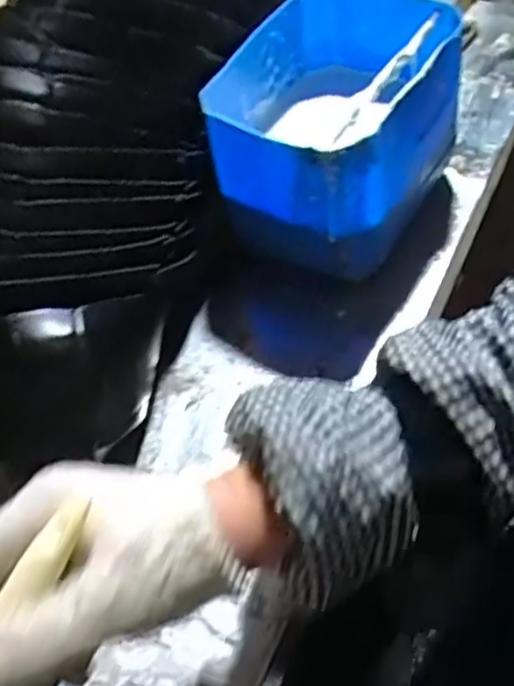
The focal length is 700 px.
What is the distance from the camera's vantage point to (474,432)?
1.018 ft

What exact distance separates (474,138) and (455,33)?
0.453 feet

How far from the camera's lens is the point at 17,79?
43.2 centimetres

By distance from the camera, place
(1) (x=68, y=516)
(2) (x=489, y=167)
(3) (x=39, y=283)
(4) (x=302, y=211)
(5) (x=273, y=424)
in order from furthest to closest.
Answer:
(2) (x=489, y=167) > (4) (x=302, y=211) > (3) (x=39, y=283) > (5) (x=273, y=424) > (1) (x=68, y=516)

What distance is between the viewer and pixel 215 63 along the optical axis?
492 mm

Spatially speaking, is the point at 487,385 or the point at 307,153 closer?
the point at 487,385

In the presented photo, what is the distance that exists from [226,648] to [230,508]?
0.12 meters

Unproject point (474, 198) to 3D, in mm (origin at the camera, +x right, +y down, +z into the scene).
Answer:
(182, -121, 582)

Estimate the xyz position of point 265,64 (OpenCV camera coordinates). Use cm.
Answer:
(0.6, -21.2, 53.3)

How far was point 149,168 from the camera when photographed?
0.46 meters

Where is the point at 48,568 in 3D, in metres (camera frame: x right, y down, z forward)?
(-0.075, 0.081, 0.252)

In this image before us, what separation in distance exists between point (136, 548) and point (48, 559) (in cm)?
3.1

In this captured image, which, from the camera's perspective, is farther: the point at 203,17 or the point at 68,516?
the point at 203,17

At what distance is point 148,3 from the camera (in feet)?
1.51

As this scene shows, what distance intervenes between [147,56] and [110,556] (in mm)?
336

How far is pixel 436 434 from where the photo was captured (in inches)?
12.31

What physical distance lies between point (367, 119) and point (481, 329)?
0.889ft

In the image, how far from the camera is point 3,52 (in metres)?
0.44

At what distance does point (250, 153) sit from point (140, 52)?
0.10 m

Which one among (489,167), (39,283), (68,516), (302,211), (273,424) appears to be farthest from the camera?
(489,167)

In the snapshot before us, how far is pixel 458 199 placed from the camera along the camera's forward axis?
22.61 inches

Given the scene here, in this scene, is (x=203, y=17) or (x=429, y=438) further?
(x=203, y=17)

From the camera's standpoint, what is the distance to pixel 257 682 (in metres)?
0.36
